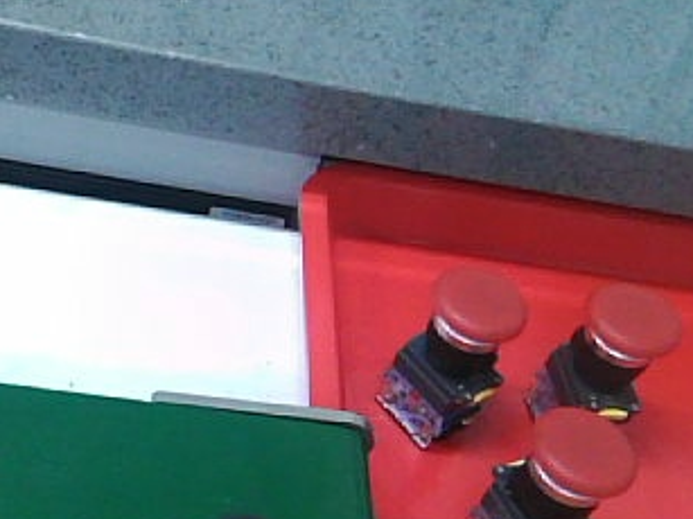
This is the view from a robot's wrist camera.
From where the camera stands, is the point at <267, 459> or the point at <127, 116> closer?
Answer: the point at <267, 459>
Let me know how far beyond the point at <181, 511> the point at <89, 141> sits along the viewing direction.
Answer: 17.5 cm
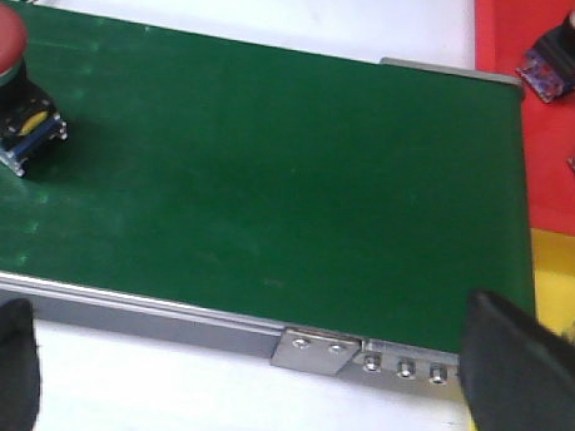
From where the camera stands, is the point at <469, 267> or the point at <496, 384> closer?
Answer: the point at <496, 384>
